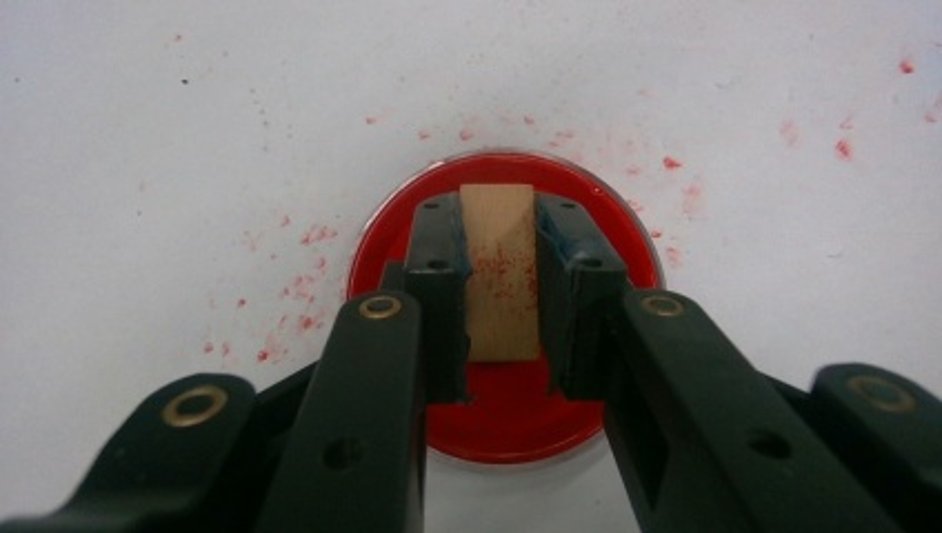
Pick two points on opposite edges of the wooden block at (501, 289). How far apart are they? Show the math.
Actual size ~ 3.7 cm
Opposite edges: (496, 186), (505, 361)
Size in the image = sqrt((505 - 496)**2 + (361 - 186)**2) = 175 px
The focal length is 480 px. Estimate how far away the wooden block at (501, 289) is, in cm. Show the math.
Distance = focal length * actual size / size in the image = 480 * 3.7 / 175 = 10.1 cm
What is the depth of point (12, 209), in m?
0.15
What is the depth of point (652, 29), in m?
0.14
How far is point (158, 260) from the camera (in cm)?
14.0
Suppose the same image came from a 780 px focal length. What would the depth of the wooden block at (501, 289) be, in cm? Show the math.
Distance = focal length * actual size / size in the image = 780 * 3.7 / 175 = 16.5 cm
